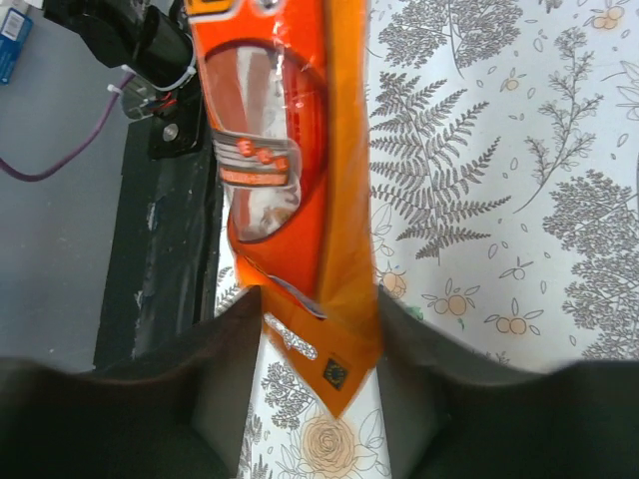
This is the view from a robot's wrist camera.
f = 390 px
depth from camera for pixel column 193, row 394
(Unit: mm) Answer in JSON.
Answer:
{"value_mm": 69}
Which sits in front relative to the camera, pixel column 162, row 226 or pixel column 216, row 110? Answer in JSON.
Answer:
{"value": "pixel column 216, row 110"}
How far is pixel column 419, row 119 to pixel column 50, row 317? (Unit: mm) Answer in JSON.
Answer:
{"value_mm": 435}
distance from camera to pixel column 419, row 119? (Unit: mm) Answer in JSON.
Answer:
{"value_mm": 292}
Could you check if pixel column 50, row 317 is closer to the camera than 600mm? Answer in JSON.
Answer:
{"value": true}
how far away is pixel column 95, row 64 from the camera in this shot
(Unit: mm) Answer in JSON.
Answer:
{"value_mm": 510}
